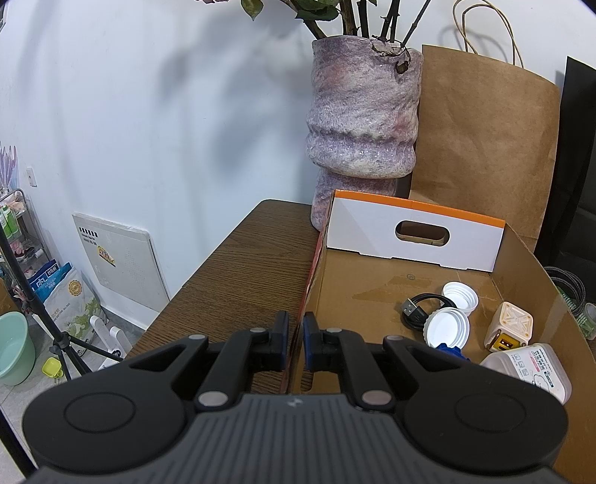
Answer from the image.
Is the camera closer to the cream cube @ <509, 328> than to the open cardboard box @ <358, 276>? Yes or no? Yes.
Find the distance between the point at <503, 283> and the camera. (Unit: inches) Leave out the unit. 11
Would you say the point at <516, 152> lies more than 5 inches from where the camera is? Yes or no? Yes.
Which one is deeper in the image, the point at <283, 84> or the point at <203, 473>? point at <283, 84>
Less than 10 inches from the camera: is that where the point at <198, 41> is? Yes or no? No.
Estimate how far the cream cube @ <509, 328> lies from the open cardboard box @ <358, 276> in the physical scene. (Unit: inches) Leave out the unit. 7
